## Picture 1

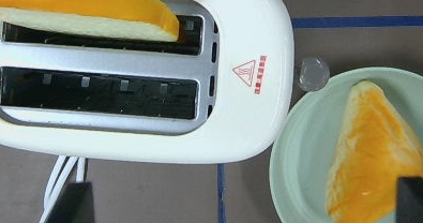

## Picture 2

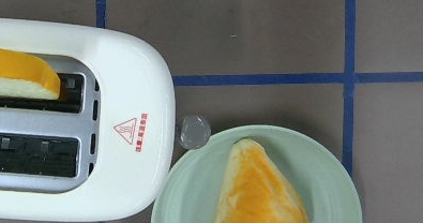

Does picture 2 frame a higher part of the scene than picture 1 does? yes
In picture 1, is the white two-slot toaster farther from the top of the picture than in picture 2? no
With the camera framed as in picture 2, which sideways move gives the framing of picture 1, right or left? left
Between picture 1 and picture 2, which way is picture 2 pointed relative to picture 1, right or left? right
